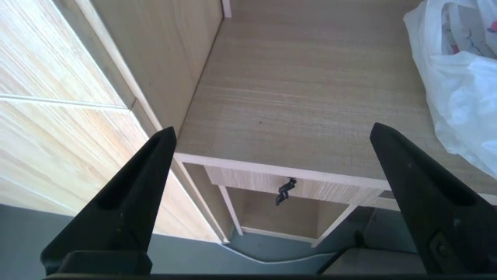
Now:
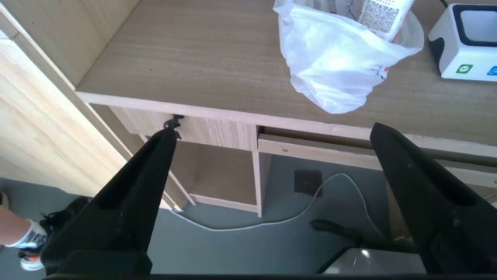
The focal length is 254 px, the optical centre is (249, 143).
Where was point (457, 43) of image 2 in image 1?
out of view
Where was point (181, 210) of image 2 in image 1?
[228, 241]
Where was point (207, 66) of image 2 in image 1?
[328, 118]
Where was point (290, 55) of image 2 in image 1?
[458, 115]
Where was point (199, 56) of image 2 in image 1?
[314, 104]
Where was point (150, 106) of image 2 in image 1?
[268, 169]
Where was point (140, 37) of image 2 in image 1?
[234, 79]
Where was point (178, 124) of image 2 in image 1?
[292, 187]
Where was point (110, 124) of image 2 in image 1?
[194, 176]
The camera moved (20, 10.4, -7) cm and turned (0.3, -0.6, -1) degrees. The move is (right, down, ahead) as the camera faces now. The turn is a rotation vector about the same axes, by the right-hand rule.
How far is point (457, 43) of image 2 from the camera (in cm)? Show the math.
In image 1: out of view, so can't triangulate
Depth by eye ≈ 38.2 cm
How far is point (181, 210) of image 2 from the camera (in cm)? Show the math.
In image 1: (228, 241)
Lens distortion: small
Corrected for the turn = (228, 241) rotated by (-0.3, 0.6, 1) degrees = (229, 242)
Disparity in x = 229 - 181 = 48 px
Pixels from centre = 229 - 249 = -20 px
Depth = (focal length × move right - pixels from centre × move ahead) / disparity = (254 × 20 - (-20) × (-7)) / 48 = (5080 - 140) / 48 = 4940 / 48 = 102.9 cm
